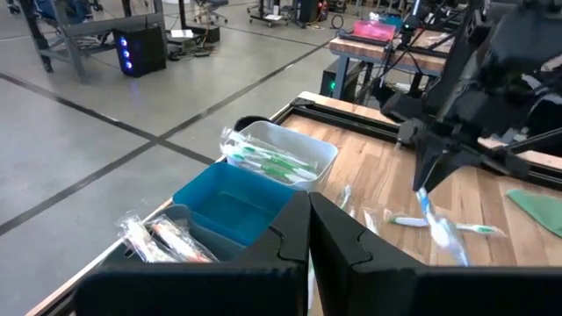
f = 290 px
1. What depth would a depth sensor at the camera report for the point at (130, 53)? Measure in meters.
about 3.04 m
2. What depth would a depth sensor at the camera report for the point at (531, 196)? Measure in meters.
about 0.61 m
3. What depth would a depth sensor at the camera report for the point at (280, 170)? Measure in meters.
about 0.55 m
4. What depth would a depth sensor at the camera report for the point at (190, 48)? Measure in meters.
about 4.01 m
